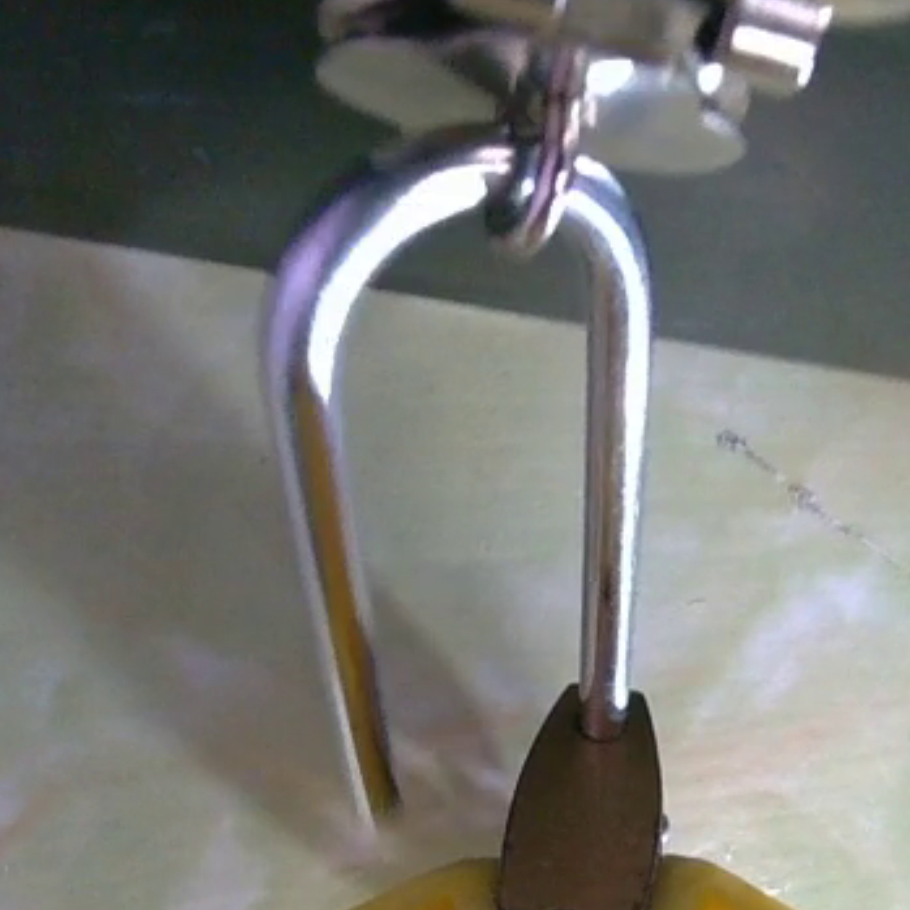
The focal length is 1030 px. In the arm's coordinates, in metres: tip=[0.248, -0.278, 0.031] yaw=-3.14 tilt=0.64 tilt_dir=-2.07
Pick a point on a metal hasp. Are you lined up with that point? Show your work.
Metal hasp: at (559, 32)
Spot straight below the gripper: (569, 859)
Gap right in the image ≈ -0.016 m
Gap up in the image ≈ 0.054 m
Image right, in the arm's axes = (cos(yaw), sin(yaw)) = (cos(-3.14), sin(-3.14)) = (-1.000, -0.002)
Image up, in the arm's axes = (-sin(yaw), cos(yaw)) = (0.002, -1.000)
Move = gap right * image right + gap up * image up = -0.016 * (-1.000, -0.002) + 0.054 * (0.002, -1.000) = (0.016, -0.054) m
Target = tip + move = (0.248, -0.278) + (0.016, -0.054) = (0.264, -0.332) m
Distance to move = sqrt(0.016^2 + (-0.054)^2) = 0.056 m
Lined up (within 0.02 m)? 0.056 >= 0.02, so no
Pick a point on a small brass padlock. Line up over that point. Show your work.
Small brass padlock: at (585, 814)
Spot straight below the gripper: (569, 859)
Gap right in the image ≈ -0.001 m
Gap up in the image ≈ 0.006 m
Image right, in the arm's axes = (cos(yaw), sin(yaw)) = (cos(-3.14), sin(-3.14)) = (-1.000, -0.002)
Image up, in the arm's axes = (-sin(yaw), cos(yaw)) = (0.002, -1.000)
Move = gap right * image right + gap up * image up = -0.001 * (-1.000, -0.002) + 0.006 * (0.002, -1.000) = (0.001, -0.006) m
Target = tip + move = (0.248, -0.278) + (0.001, -0.006) = (0.249, -0.284) m
Distance to move = sqrt(0.001^2 + (-0.006)^2) = 0.006 m
Lined up before the move (within 0.02 m)? 0.006 < 0.02, so yes
